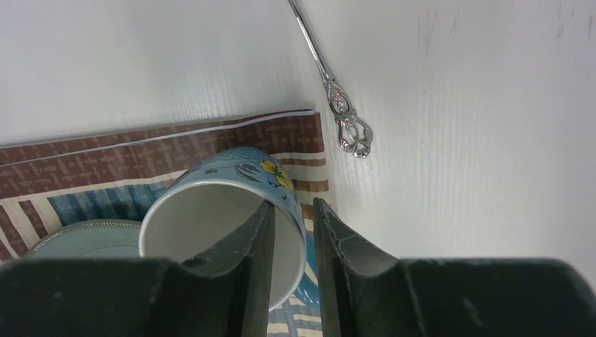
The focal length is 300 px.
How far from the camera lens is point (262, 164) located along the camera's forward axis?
0.591 ft

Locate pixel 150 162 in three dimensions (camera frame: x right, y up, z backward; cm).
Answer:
(-11.4, 0.6, -23.8)

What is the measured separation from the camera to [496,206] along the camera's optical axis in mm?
254

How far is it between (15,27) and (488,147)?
1.166 feet

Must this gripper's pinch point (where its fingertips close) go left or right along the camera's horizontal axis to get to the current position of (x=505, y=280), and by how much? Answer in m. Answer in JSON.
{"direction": "right", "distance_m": 0.024}

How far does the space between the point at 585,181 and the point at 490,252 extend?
0.093 metres

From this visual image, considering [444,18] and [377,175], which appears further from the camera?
[377,175]

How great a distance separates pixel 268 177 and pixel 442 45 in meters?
0.155

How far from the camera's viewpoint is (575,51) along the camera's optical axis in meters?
0.211

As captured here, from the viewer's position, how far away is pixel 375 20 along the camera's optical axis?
0.674ft

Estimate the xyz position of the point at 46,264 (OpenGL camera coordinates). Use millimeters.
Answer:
(-29, -11, -34)

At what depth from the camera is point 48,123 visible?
233mm

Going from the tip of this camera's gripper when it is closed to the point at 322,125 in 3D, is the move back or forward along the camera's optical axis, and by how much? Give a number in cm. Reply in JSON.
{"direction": "forward", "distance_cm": 8.1}

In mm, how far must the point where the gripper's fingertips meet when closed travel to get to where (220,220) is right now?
82

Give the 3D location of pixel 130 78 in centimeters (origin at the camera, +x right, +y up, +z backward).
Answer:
(-12.1, 6.6, -22.1)

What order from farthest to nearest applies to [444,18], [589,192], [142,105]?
[589,192]
[142,105]
[444,18]

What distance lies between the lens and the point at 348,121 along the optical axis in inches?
8.99

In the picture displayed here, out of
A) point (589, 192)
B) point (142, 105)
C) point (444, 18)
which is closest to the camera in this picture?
point (444, 18)

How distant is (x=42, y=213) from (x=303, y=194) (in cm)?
22.4

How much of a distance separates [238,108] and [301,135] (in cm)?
5.1

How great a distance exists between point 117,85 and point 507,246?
0.348 meters

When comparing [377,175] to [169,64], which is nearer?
[169,64]

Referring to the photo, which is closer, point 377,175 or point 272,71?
point 272,71

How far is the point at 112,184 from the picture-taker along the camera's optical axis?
24.6 cm

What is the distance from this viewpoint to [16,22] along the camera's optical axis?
0.208 meters

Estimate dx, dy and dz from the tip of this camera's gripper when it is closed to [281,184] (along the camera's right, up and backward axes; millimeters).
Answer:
(-7, 9, -19)

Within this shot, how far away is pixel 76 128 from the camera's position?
0.767 feet
